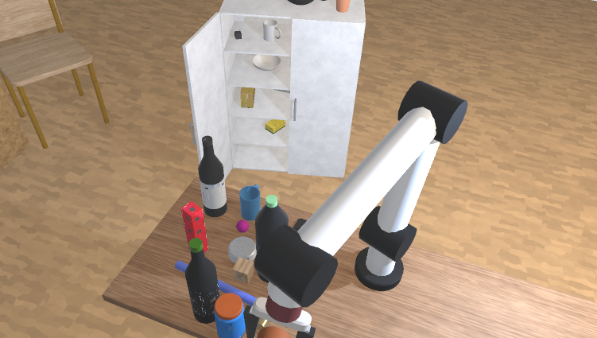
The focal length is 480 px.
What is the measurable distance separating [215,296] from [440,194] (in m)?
1.763

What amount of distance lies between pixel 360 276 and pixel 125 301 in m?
0.662

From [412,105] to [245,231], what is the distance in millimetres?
698

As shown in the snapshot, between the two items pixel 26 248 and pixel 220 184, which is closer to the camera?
pixel 220 184

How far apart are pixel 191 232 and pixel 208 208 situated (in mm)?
167

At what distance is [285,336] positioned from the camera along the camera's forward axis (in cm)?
105.6

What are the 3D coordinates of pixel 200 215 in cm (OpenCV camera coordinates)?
(-27.5, 13.2, 135.1)

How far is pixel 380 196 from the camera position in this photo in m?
0.974

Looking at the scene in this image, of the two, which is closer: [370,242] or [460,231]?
[370,242]

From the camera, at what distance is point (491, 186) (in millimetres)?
2732

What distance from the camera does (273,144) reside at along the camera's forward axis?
2.631m

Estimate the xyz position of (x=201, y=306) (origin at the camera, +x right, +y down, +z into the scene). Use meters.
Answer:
(-0.249, 0.353, 1.235)

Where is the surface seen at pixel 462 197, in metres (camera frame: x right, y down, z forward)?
(0.912, 0.159, 2.659)

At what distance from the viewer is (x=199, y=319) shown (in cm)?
128.4

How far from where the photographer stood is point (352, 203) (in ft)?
3.070

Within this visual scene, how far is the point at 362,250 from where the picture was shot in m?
1.444

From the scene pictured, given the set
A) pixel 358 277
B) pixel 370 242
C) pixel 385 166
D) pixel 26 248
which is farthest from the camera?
pixel 26 248

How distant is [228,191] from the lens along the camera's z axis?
5.418 ft

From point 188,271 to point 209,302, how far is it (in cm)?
11.9

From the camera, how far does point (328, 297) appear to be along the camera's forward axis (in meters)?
1.366

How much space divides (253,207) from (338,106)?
1.040 m

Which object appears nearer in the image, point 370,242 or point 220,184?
point 370,242

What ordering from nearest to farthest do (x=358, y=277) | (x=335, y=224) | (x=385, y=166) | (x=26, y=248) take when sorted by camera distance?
(x=335, y=224), (x=385, y=166), (x=358, y=277), (x=26, y=248)
